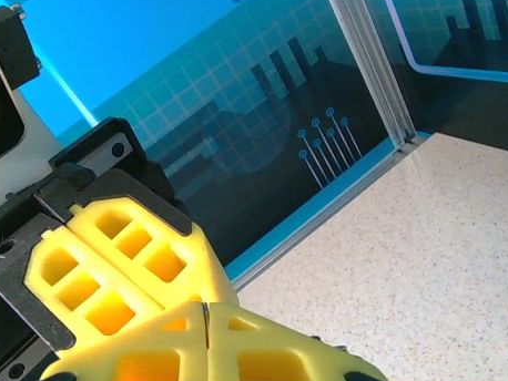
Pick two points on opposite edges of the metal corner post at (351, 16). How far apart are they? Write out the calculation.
Physical span ≈ 5.4 cm
Opposite edges: (339, 22), (367, 10)
Span in the image = √((367 − 339)² + (22 − 10)²) = 30 px
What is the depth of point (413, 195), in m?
0.75
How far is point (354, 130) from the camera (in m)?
0.90
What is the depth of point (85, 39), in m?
0.69
